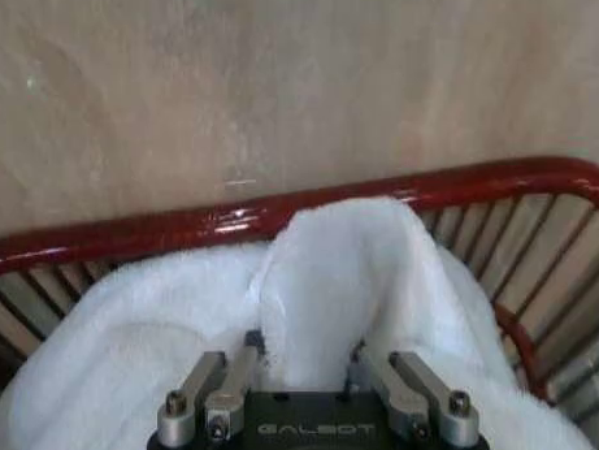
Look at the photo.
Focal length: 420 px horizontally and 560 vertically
### What distance separates the point at (26, 241) from the camera?
(1) 6.8 inches (2) 4.7 inches (3) 9.9 inches (4) 3.2 inches
(3) 9.9 inches

### nearer the camera? the point at (578, 143) or the point at (79, 44)
(1) the point at (79, 44) (2) the point at (578, 143)
(1) the point at (79, 44)

### depth of the point at (24, 341)
(1) 20.4 inches (2) 32.9 inches (3) 12.6 inches
(3) 12.6 inches

### What's the distance from my viewpoint to the point at (51, 59)?
(1) 7.2 inches (2) 3.4 inches
(1) 7.2 inches

### Which is nearest the camera out of the point at (222, 135) and the point at (542, 370)?
(1) the point at (542, 370) (2) the point at (222, 135)
(2) the point at (222, 135)

